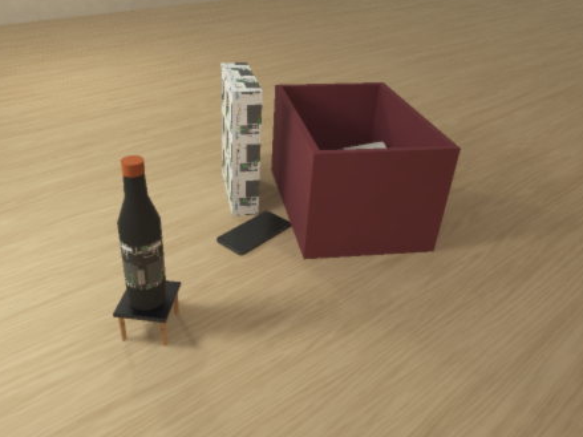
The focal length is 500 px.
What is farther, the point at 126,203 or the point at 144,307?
the point at 144,307

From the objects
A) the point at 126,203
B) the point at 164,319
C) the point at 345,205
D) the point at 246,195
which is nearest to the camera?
the point at 126,203

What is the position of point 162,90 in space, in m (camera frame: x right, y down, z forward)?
(-0.462, -0.458, 1.764)

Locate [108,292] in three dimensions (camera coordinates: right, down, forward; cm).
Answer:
(-31.7, 12.9, 84.3)

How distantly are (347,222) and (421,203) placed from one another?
0.459 ft

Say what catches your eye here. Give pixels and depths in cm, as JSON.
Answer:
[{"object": "box", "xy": [241, 137], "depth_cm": 98.8}, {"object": "bottle", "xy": [141, 239], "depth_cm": 66.5}, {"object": "phone", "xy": [252, 233], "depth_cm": 101.6}]

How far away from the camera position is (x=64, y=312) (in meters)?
0.794

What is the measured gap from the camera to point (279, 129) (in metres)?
1.139

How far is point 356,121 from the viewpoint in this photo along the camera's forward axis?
4.071 ft

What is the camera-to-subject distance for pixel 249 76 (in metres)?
1.020

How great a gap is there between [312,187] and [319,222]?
0.075 meters

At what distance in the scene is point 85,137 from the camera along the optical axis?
1.387 metres

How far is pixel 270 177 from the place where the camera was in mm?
1245

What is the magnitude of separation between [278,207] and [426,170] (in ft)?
1.132

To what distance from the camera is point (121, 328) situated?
2.429 ft

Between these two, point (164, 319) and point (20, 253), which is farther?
point (20, 253)

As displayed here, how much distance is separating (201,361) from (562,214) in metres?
0.879

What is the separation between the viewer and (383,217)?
0.949 m
